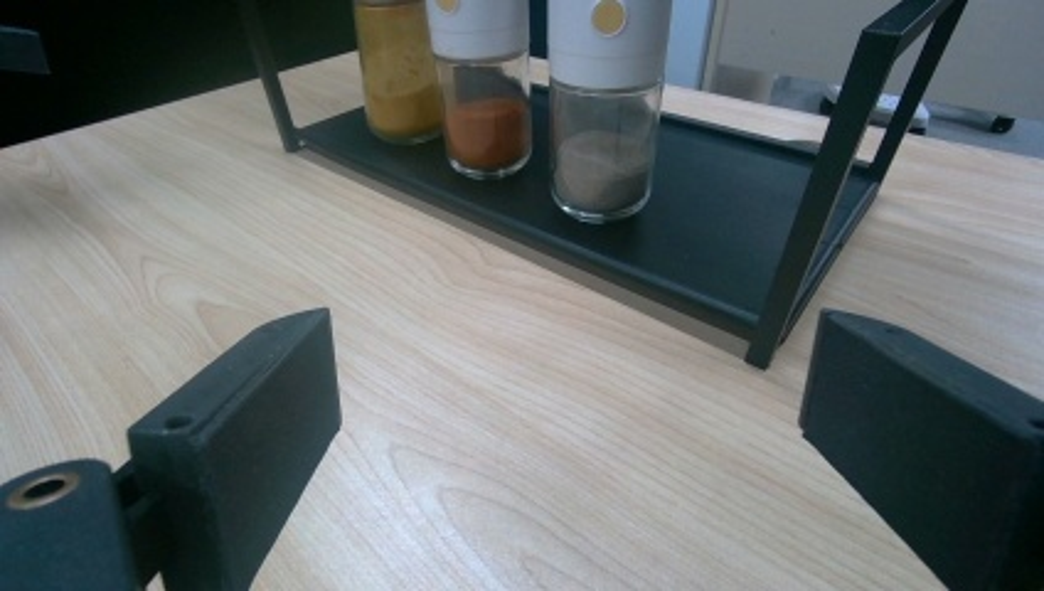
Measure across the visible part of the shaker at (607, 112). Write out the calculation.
Physical span ≈ 5.4 cm
Edge pixels: (552, 112), (658, 112)
Span in the image = 658 - 552 = 106 px
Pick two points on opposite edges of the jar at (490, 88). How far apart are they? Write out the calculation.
Physical span ≈ 5.3 cm
Edge pixels: (441, 90), (527, 88)
Span in the image = √((527 - 441)² + (90 - 88)²) = 86 px
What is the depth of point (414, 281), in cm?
30.7
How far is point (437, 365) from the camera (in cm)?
25.1
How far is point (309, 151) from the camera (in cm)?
46.3
